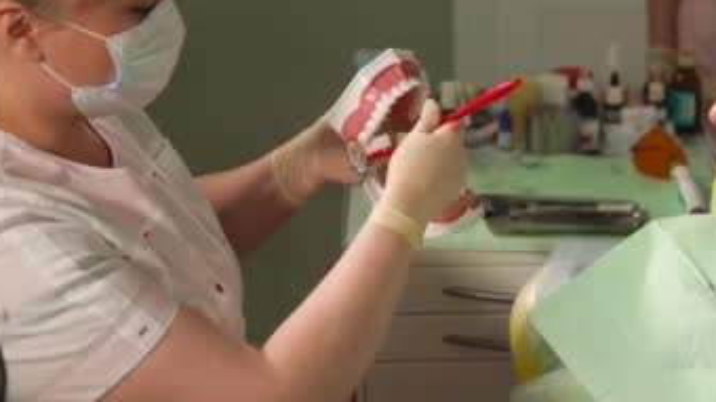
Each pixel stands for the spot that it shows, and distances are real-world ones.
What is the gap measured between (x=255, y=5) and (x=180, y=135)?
1.06ft

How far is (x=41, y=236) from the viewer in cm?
124

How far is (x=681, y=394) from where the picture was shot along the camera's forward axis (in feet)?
4.66

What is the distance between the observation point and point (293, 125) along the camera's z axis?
3030mm

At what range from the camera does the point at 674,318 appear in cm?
150

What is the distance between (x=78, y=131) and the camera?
1.45m

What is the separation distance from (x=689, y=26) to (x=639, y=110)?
0.24 meters

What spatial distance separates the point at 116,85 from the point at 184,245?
18 cm

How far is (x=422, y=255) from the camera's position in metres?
1.92

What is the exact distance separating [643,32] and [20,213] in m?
1.84

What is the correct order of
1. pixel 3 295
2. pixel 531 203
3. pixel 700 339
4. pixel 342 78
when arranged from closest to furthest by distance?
pixel 3 295 → pixel 700 339 → pixel 531 203 → pixel 342 78

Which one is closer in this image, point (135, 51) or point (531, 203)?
point (135, 51)

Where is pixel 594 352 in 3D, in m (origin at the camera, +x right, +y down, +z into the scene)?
(0.25, 0.16, 1.51)

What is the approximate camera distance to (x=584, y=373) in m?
1.50

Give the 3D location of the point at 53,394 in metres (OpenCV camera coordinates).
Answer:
(-0.26, 0.16, 1.24)

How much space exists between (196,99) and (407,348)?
121 centimetres

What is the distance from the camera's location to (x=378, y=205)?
1.39 m

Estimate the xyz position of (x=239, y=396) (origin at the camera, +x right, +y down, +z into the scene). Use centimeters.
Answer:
(-10, 17, 124)

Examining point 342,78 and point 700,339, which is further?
point 342,78

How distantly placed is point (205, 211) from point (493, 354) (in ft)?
1.82

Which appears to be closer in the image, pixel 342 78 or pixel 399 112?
pixel 399 112

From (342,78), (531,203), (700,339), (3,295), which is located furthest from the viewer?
(342,78)

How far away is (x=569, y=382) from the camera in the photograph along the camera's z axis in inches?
62.0
